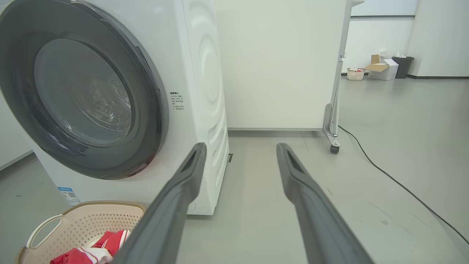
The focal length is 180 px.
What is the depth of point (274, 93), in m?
0.970
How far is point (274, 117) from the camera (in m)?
1.049
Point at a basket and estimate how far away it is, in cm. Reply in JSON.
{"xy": [93, 217], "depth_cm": 56.6}
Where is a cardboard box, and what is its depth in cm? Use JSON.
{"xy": [383, 70], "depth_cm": 250.4}
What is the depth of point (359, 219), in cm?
59.6
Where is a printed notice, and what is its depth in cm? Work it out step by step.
Position in the image: (176, 97)
Edge pixels: (176, 92), (178, 109)
Apparent size = √((178 - 176)² + (109 - 92)²) = 17 px
Real size ≈ 4.1 cm
Depth = focal length · real size / apparent size = 180 · 4.1 / 17 = 43.4 cm
